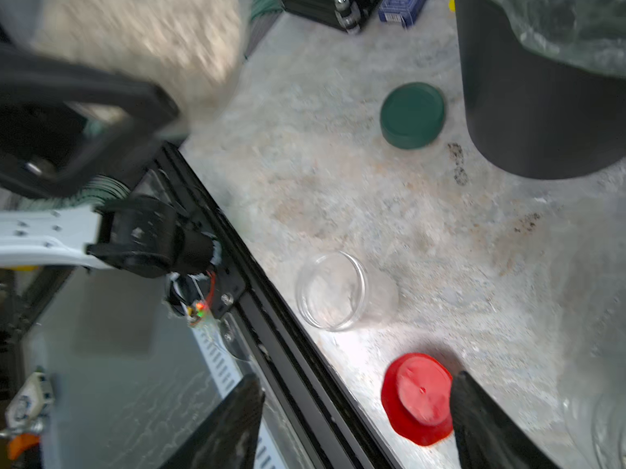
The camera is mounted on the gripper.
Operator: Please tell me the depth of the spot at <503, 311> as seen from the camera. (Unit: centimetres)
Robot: 25.7 cm
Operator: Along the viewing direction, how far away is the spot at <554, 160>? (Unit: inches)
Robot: 8.9 in
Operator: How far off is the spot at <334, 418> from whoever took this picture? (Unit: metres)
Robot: 0.313 m
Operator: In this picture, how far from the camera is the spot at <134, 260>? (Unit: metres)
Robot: 0.350 m
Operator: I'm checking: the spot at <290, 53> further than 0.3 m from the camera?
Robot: yes
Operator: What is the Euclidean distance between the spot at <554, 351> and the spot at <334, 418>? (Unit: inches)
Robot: 9.2 in
